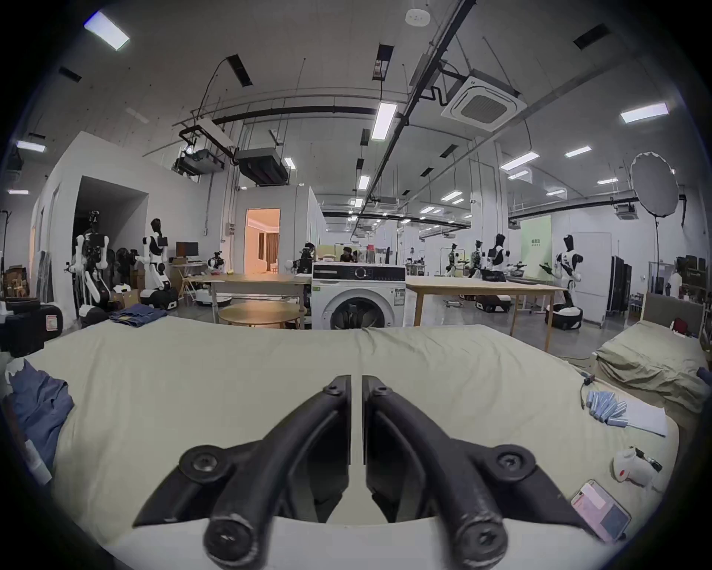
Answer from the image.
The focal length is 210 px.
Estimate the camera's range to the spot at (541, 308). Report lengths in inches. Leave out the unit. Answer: 136.6
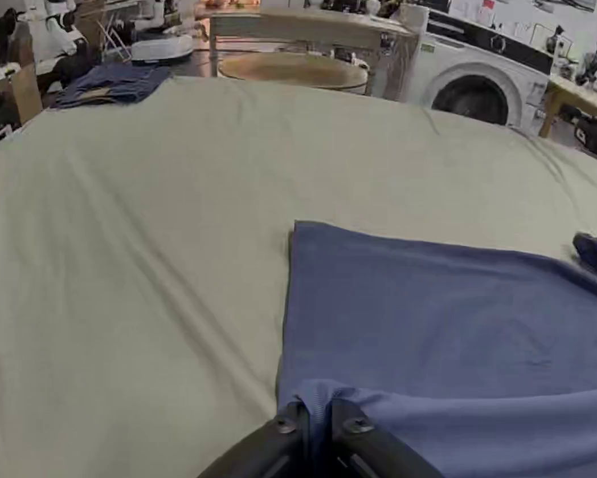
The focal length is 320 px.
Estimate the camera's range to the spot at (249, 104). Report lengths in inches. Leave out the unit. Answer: 26.5
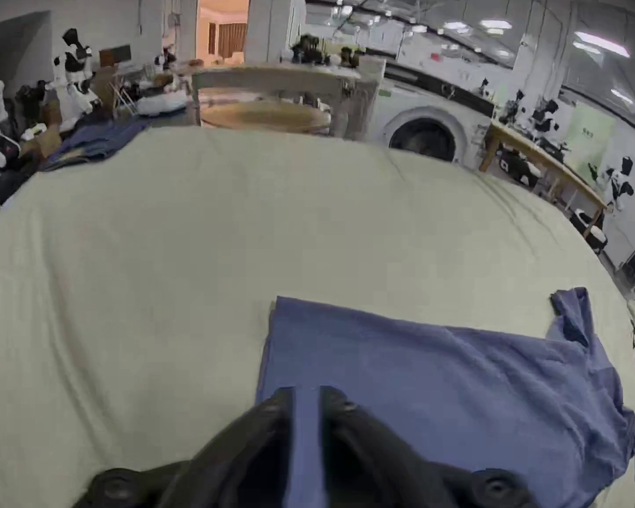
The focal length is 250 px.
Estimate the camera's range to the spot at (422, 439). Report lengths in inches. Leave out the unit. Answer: 5.6
